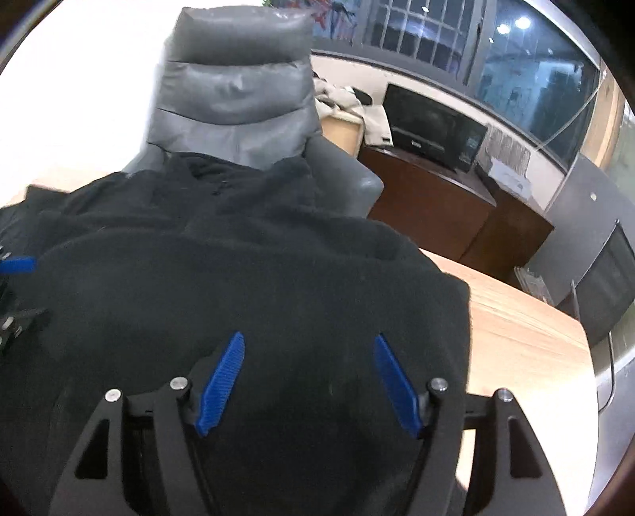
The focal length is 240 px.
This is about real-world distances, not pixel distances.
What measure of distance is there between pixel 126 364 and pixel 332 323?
0.146 m

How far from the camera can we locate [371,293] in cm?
18.2

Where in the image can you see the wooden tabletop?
[516,337]

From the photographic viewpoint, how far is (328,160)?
667 mm

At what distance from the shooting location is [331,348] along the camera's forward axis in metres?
0.151

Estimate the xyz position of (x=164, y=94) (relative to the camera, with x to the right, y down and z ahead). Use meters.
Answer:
(-0.456, -0.538, 0.508)

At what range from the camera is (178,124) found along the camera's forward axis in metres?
0.579

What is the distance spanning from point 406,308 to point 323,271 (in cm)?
7.0

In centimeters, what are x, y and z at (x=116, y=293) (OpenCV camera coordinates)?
(-15.2, 2.0, 14.5)

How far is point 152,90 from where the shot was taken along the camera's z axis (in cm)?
58.7

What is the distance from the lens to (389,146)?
0.921 metres

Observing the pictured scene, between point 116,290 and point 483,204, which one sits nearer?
point 116,290

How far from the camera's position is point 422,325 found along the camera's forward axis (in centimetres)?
16.7

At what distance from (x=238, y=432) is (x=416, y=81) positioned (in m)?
1.490

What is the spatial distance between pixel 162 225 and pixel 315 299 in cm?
16.1

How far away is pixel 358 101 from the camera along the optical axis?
0.839 metres

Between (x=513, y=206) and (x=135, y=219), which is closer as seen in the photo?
(x=135, y=219)

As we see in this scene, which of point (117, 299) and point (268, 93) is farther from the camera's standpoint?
point (268, 93)
